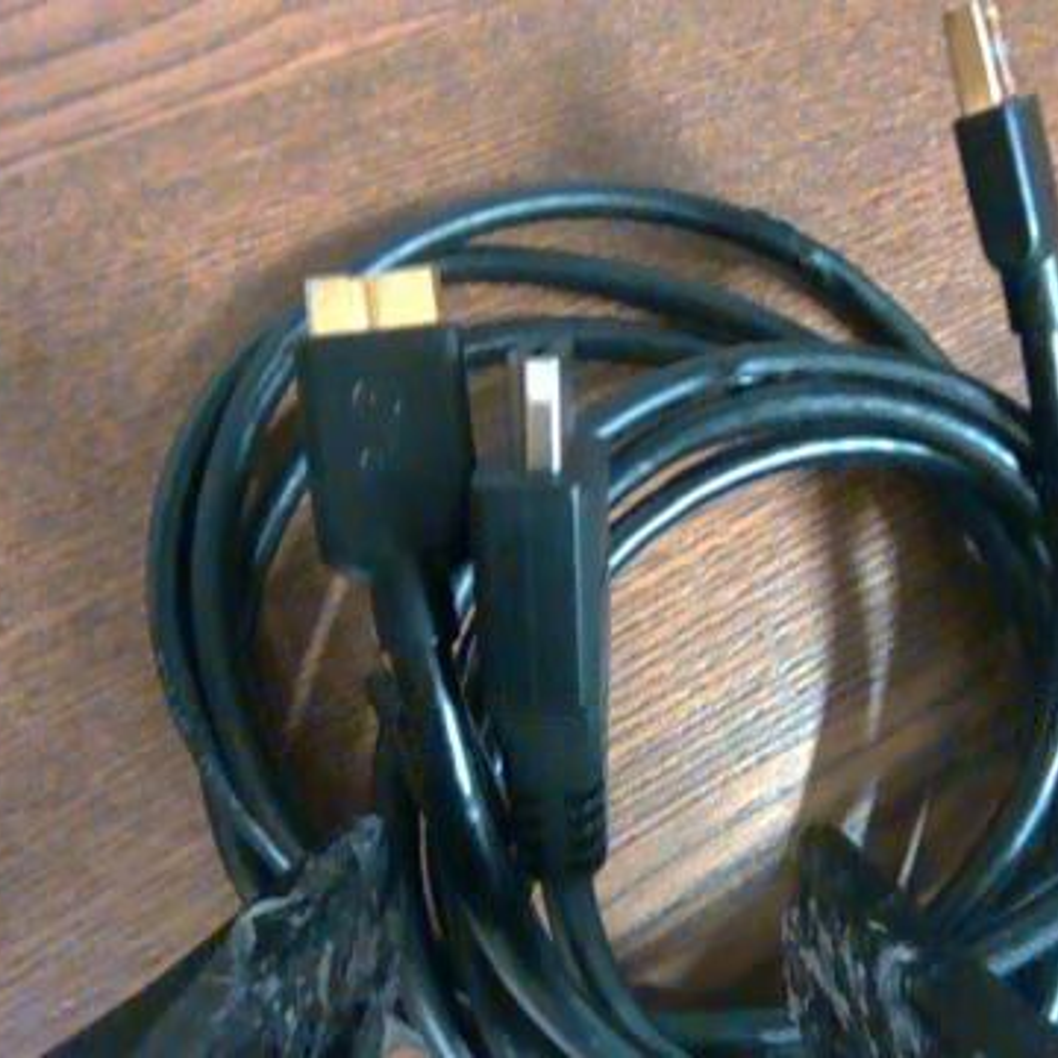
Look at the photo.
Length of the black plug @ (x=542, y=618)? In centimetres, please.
5.3
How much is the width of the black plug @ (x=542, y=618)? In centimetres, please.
1.2
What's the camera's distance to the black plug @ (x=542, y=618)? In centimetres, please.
8.7
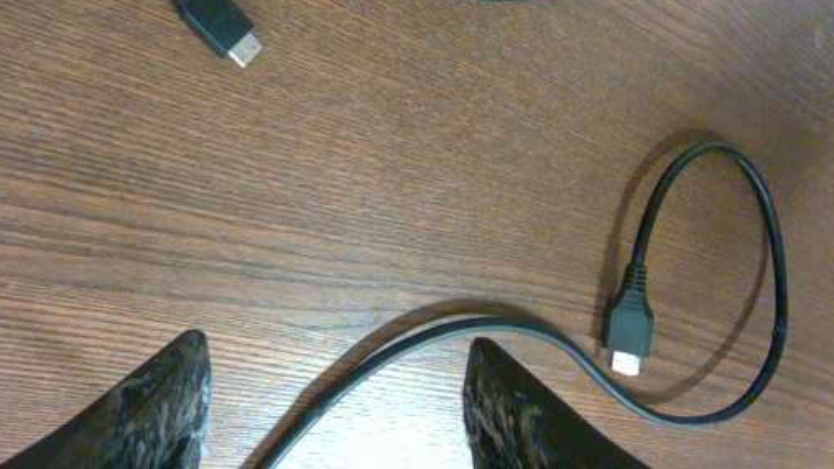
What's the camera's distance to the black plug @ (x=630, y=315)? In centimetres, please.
25.4
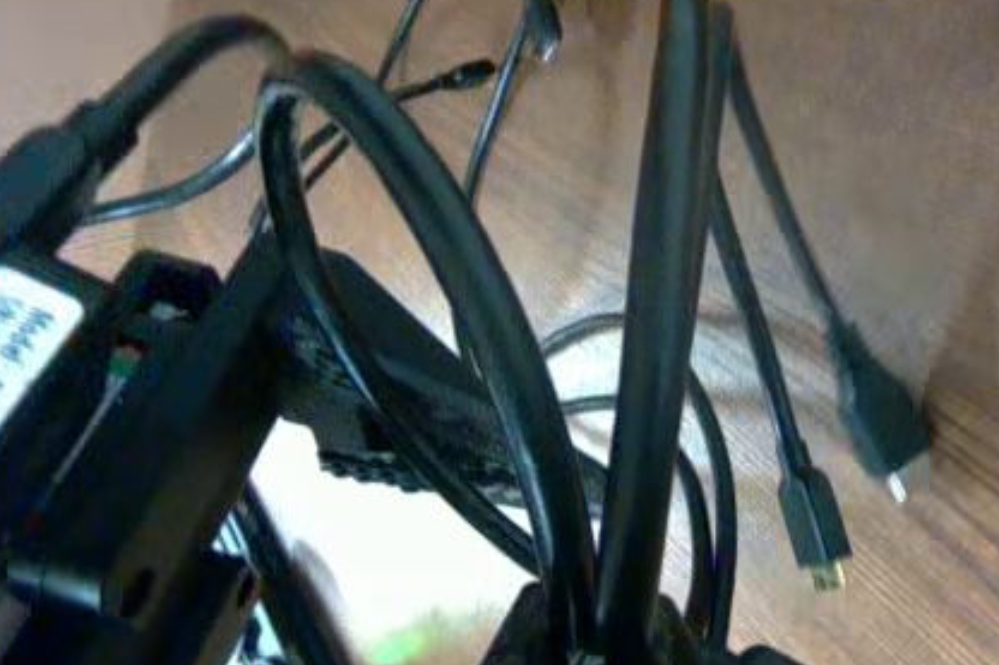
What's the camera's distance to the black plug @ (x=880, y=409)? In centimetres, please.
22.7
